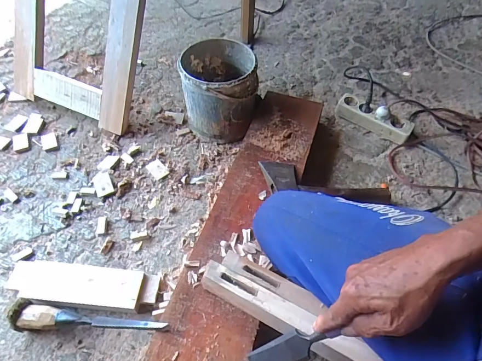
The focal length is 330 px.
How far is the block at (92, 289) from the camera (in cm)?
61.7
